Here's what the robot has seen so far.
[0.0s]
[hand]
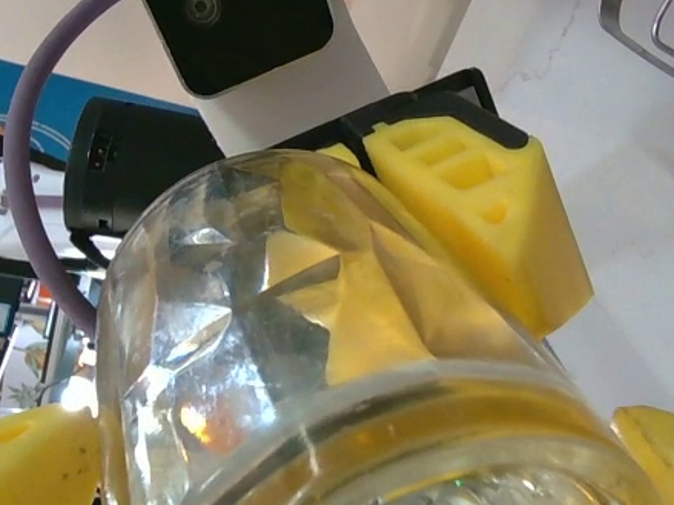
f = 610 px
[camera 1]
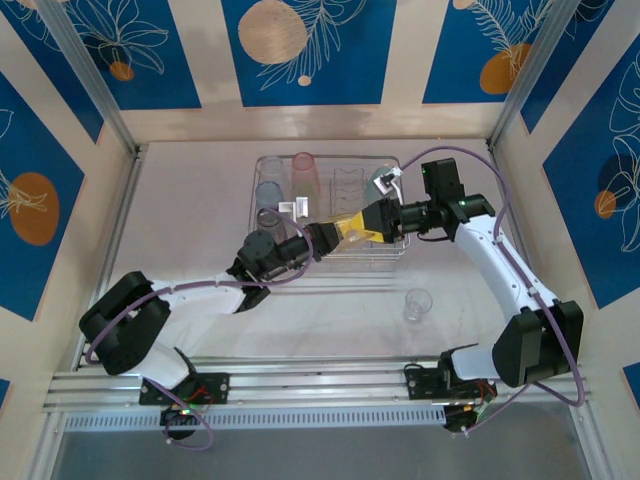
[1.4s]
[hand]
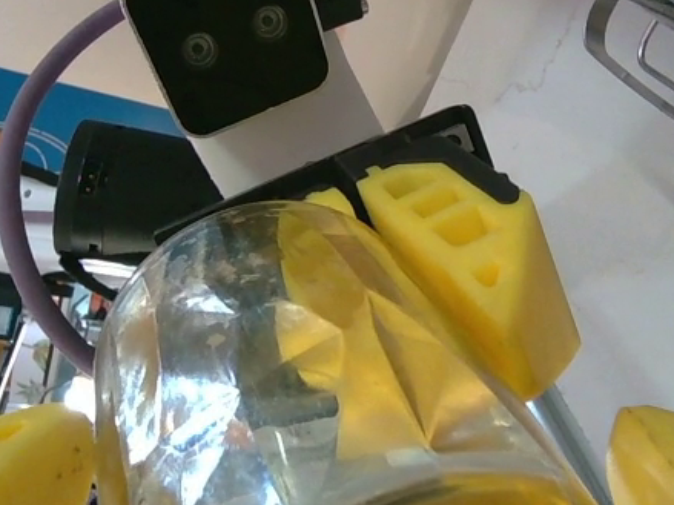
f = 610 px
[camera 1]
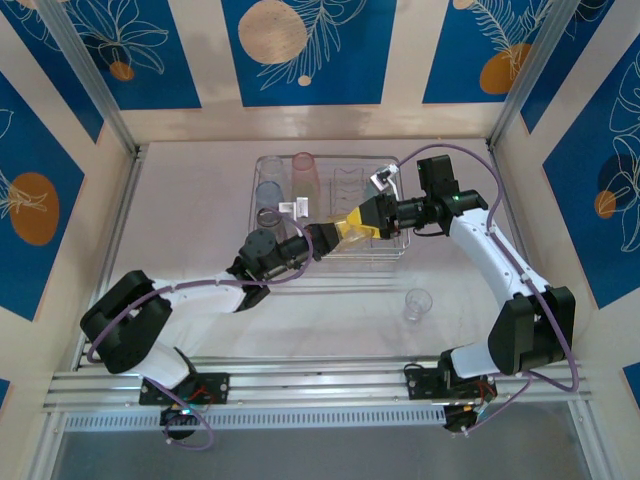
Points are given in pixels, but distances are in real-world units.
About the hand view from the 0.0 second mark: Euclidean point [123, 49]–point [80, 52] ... 5.0 cm
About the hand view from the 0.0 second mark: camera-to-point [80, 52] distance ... 70.3 cm
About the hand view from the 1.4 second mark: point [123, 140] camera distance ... 23.7 cm
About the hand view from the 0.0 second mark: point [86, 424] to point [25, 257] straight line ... 35.1 cm
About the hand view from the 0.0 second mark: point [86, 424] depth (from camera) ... 9.2 cm
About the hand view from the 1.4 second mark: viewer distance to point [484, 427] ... 7.9 cm
